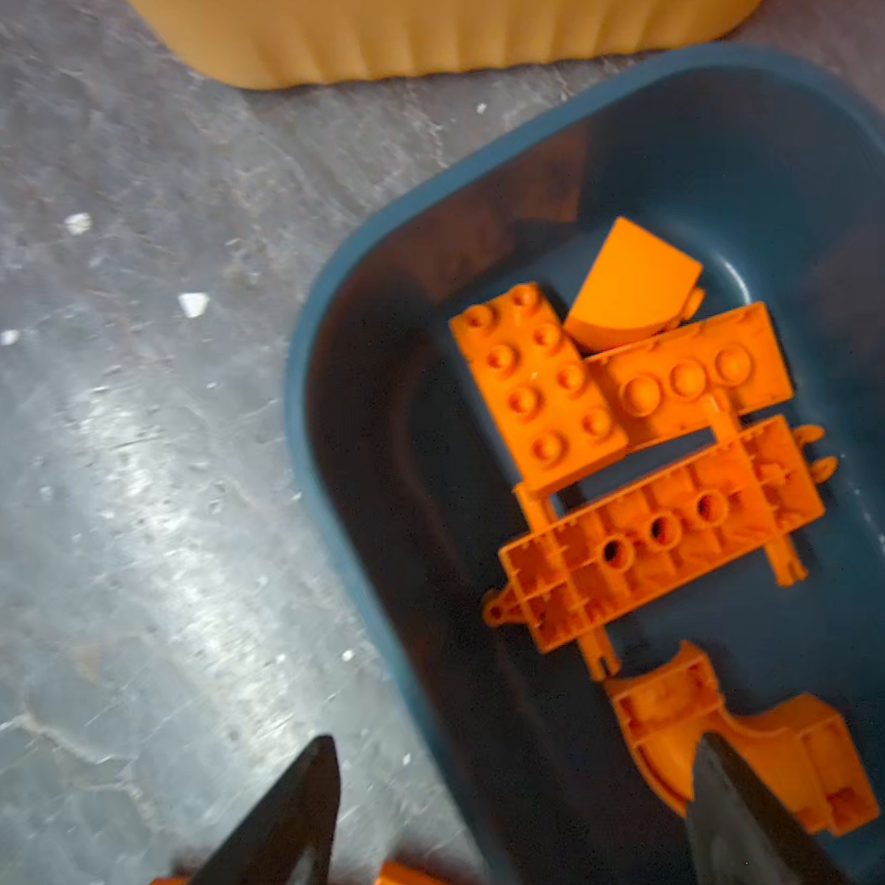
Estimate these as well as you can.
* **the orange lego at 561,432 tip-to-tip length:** 63 mm
